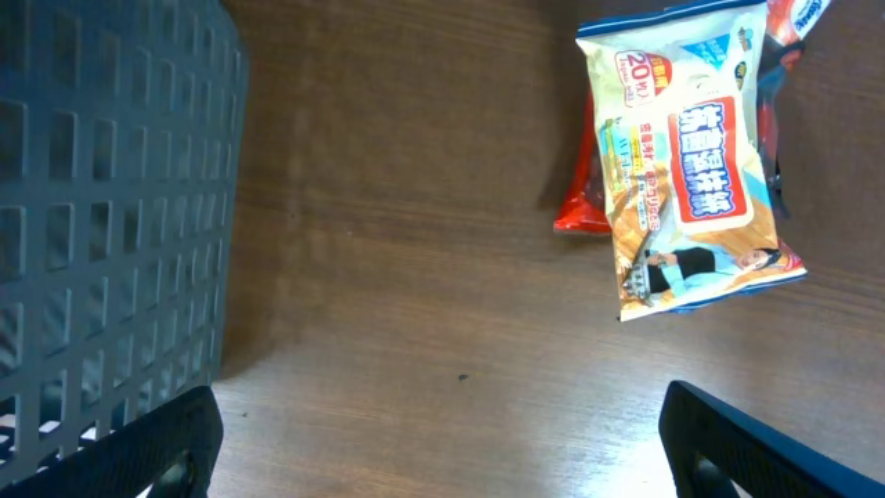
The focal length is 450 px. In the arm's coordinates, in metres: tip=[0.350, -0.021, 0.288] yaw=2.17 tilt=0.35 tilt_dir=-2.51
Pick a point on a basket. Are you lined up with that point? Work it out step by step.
Basket: pixel (112, 208)
Going straight down, the gripper lands at: (446, 251)
Offset right in the picture ~ -0.169 m
Offset up in the picture ~ 0.038 m
Picture right, in the arm's axes = (cos(yaw), sin(yaw)) = (cos(2.17), sin(2.17)) = (-0.564, 0.826)
Picture up, in the arm's axes = (-sin(yaw), cos(yaw)) = (-0.826, -0.564)
Move = offset right * picture right + offset up * picture up = -0.169 * (-0.564, 0.826) + 0.038 * (-0.826, -0.564) = (0.064, -0.161) m
New position = tip + move = (0.350, -0.021) + (0.064, -0.161) = (0.414, -0.182) m
Distance to move = sqrt(0.064**2 + (-0.161)**2) = 0.173 m
Lined up (within 0.02 m)? 0.173 >= 0.02, so no
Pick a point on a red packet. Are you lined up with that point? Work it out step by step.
Red packet: pixel (581, 208)
Going straight down, the gripper lands at: (446, 251)
Offset right in the picture ~ 0.107 m
Offset up in the picture ~ 0.040 m
Picture right, in the arm's axes = (cos(yaw), sin(yaw)) = (cos(2.17), sin(2.17)) = (-0.564, 0.826)
Picture up, in the arm's axes = (-sin(yaw), cos(yaw)) = (-0.826, -0.564)
Move = offset right * picture right + offset up * picture up = 0.107 * (-0.564, 0.826) + 0.040 * (-0.826, -0.564) = (-0.093, 0.066) m
New position = tip + move = (0.350, -0.021) + (-0.093, 0.066) = (0.257, 0.045) m
Distance to move = sqrt((-0.093)**2 + 0.066**2) = 0.114 m
Lined up (within 0.02 m)? 0.114 >= 0.02, so no
